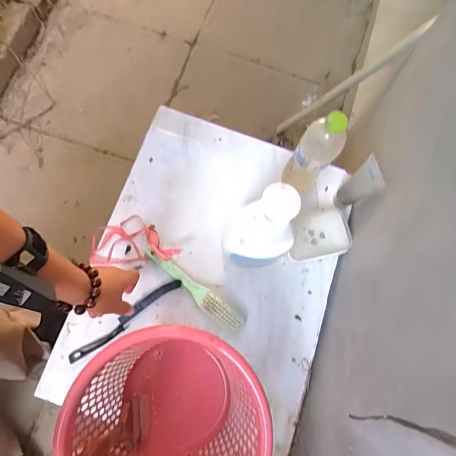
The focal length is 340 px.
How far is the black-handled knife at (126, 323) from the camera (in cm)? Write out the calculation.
Opposite edges: (70, 363), (178, 279)
Actual size across the view ≈ 24.5 cm
Apparent size = √((178 − 70)² + (363 − 279)²) = 137 px
Distance = focal length × actual size ÷ apparent size = 340 × 24.5 ÷ 137 = 60.8 cm
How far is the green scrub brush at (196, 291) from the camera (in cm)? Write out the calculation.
Opposite edges: (146, 253), (243, 327)
Actual size across the view ≈ 22.5 cm
Apparent size = √((243 − 146)² + (327 − 253)²) = 122 px
Distance = focal length × actual size ÷ apparent size = 340 × 22.5 ÷ 122 = 62.7 cm
